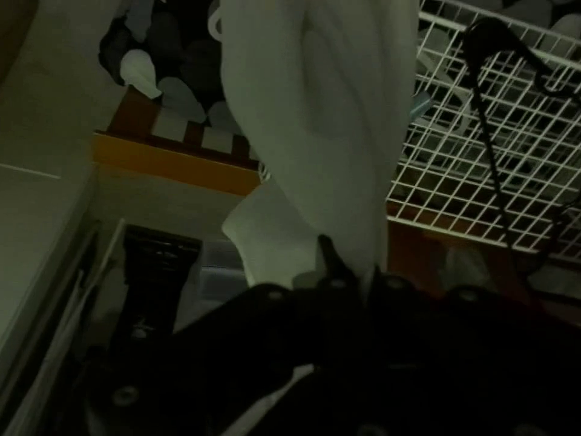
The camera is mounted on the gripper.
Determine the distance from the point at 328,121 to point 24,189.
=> 1714 mm
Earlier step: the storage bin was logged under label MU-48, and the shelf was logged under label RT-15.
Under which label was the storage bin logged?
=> MU-48
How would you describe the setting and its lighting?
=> The setting is a dimly lit, cluttered indoor storage area.
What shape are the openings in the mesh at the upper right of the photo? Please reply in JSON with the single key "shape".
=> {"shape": "rectangular"}
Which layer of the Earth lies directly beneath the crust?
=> The mantle
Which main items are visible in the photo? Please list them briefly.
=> Pale cloth, white wire basket, dark gripper
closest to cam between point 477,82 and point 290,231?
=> point 290,231
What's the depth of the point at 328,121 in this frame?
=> 159 mm
